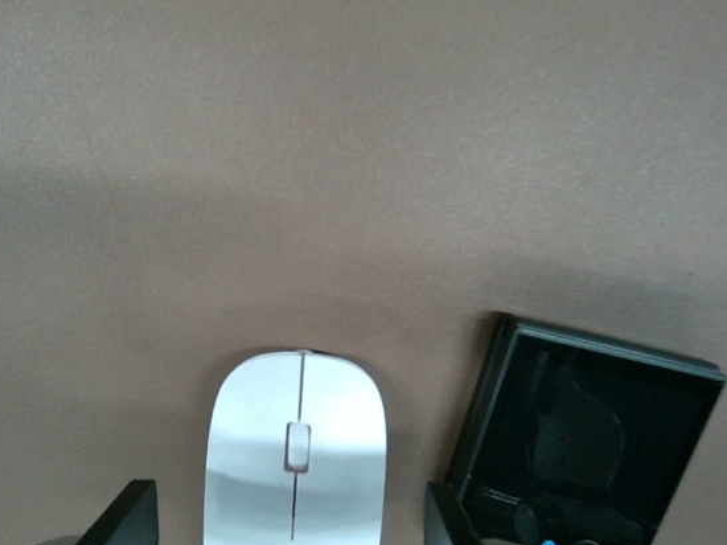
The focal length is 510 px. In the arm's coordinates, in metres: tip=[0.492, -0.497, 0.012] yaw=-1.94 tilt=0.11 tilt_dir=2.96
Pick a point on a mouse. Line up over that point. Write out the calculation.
Mouse: pixel (295, 490)
Going straight down, the gripper lands at: (290, 517)
Gap right in the image ≈ 0.003 m
Gap up in the image ≈ 0.015 m
Image right, in the arm's axes = (cos(yaw), sin(yaw)) = (cos(-1.94), sin(-1.94)) = (-0.361, -0.933)
Image up, in the arm's axes = (-sin(yaw), cos(yaw)) = (0.933, -0.361)
Move = gap right * image right + gap up * image up = 0.003 * (-0.361, -0.933) + 0.015 * (0.933, -0.361) = (0.013, -0.008) m
Goal = tip + move = (0.492, -0.497) + (0.013, -0.008) = (0.505, -0.505) m
Length of the move = sqrt(0.013^2 + (-0.008)^2) = 0.015 m
Lined up before moving (within 0.02 m)? 0.015 < 0.02, so yes
